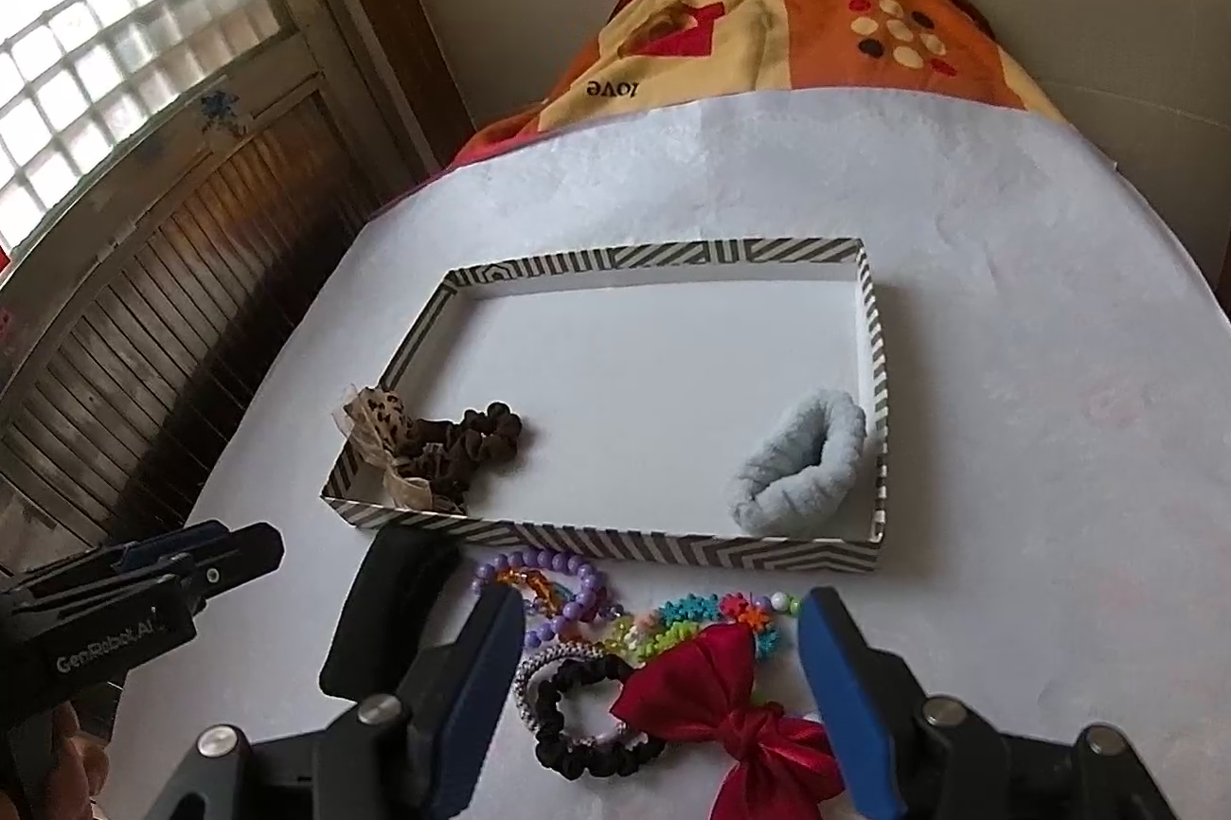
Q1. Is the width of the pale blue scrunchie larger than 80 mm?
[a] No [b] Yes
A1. [a] No

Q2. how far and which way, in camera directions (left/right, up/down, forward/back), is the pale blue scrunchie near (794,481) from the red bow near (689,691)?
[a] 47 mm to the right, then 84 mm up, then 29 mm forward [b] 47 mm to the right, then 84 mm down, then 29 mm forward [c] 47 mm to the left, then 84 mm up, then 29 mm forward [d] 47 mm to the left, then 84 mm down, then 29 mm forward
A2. [a] 47 mm to the right, then 84 mm up, then 29 mm forward

